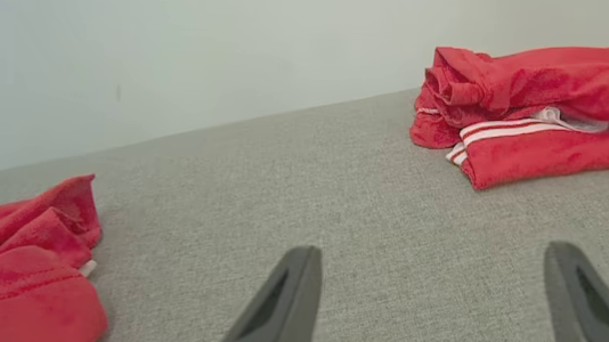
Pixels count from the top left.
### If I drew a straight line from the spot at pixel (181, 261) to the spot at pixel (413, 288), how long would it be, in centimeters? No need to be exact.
12 cm

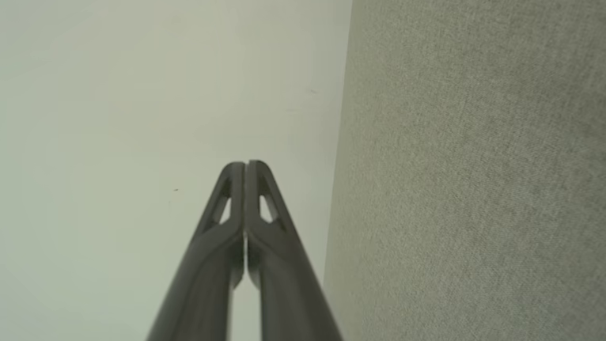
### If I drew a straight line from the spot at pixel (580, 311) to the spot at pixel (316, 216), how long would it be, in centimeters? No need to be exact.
58 cm

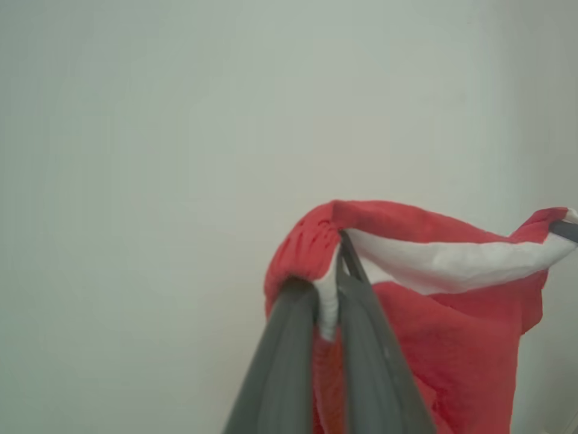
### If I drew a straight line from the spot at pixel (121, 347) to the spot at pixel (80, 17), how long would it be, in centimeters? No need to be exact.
29 cm

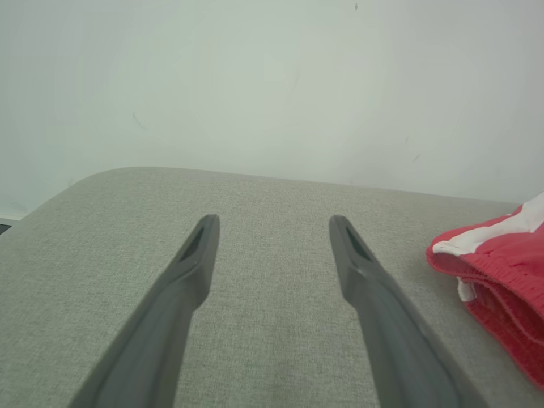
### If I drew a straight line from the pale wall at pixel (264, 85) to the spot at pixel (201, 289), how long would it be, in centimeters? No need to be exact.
50 cm

